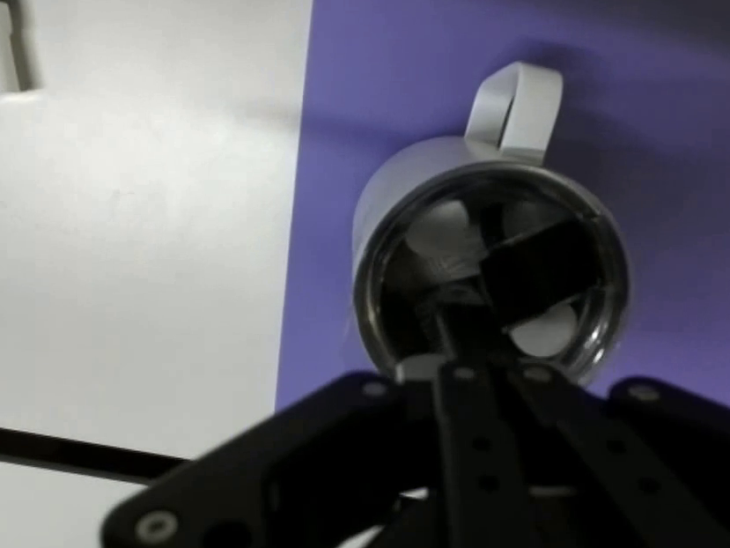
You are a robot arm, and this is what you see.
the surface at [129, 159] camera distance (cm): 28.4
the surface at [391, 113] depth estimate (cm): 27.9
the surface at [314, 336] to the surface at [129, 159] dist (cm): 11.7
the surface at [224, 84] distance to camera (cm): 27.5
